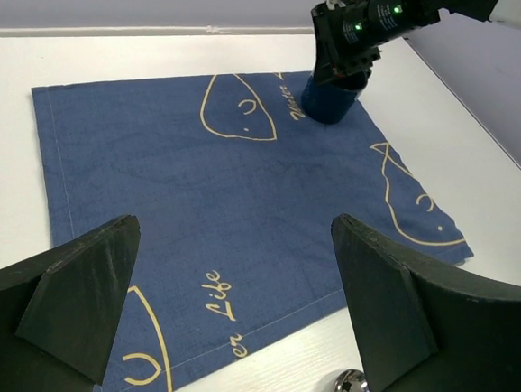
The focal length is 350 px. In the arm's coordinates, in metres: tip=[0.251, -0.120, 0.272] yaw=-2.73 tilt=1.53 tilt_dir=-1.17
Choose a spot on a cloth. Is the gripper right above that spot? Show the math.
Cloth: at (235, 183)
Spot straight below the gripper: (180, 346)
Offset right in the image ~ 0.051 m
Offset up in the image ~ 0.208 m
Image right, in the arm's axes = (cos(yaw), sin(yaw)) = (cos(-2.73), sin(-2.73)) = (-0.916, -0.400)
Image up, in the arm's axes = (-sin(yaw), cos(yaw)) = (0.400, -0.916)
Move = offset right * image right + offset up * image up = 0.051 * (-0.916, -0.400) + 0.208 * (0.400, -0.916) = (0.036, -0.211) m
Target = tip + move = (0.251, -0.120) + (0.036, -0.211) = (0.287, -0.331) m
Distance to move = sqrt(0.036**2 + (-0.211)**2) = 0.214 m
Lined up (within 0.02 m)? 0.214 >= 0.02, so no
